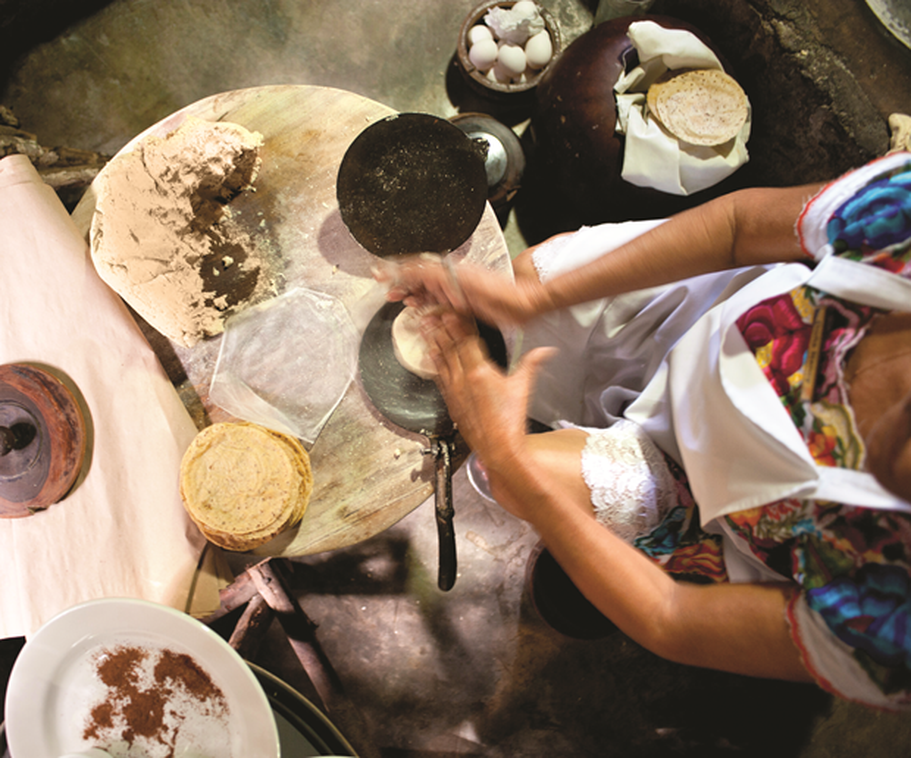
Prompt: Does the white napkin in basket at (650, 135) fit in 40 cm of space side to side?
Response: Yes

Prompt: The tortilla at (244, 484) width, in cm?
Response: 13.7 cm

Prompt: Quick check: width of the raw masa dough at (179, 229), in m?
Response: 0.178 m

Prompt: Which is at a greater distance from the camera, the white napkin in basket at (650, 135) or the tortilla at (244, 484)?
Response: The white napkin in basket

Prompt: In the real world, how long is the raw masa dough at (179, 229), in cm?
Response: 25.1 cm

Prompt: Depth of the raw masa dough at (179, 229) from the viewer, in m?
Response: 0.681 m

